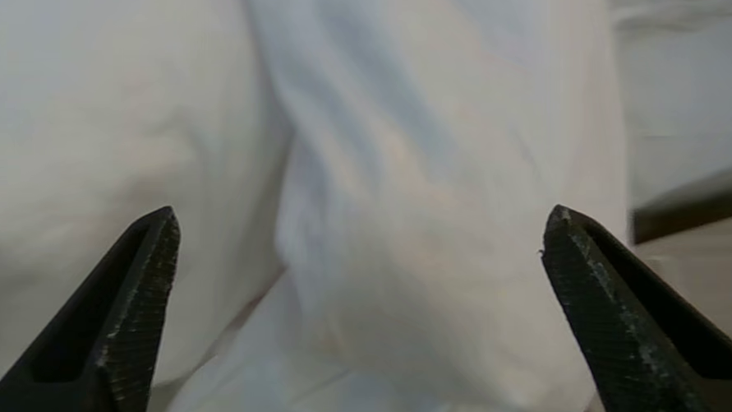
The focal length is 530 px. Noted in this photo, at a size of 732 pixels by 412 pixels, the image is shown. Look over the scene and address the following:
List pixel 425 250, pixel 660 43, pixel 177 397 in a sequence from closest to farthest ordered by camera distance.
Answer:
pixel 425 250 → pixel 177 397 → pixel 660 43

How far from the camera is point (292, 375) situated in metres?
0.234

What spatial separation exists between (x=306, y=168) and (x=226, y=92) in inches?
2.50

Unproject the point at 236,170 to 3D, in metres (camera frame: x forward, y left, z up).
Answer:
(0.233, 0.057, 0.015)

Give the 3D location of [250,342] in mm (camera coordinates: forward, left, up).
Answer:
(241, 54, -63)

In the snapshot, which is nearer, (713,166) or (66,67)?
(66,67)

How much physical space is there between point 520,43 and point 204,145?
136 mm

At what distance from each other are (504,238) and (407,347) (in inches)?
2.01

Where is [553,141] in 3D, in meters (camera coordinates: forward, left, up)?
(0.217, -0.073, 0.025)

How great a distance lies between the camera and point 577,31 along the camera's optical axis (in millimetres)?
250

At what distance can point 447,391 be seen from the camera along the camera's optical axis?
0.186 m

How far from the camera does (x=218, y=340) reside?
0.249 metres

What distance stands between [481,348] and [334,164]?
0.078 m

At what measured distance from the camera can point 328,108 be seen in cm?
19.8

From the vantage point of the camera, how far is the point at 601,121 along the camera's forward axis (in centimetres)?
24.9

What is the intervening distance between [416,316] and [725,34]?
0.482 metres

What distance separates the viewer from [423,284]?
6.85 inches

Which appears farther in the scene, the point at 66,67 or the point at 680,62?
the point at 680,62

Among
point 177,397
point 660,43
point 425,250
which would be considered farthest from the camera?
point 660,43

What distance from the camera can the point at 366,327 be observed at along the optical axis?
180 mm

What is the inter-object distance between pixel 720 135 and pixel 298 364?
454mm

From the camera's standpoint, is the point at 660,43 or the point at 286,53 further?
the point at 660,43

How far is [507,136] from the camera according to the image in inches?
8.11
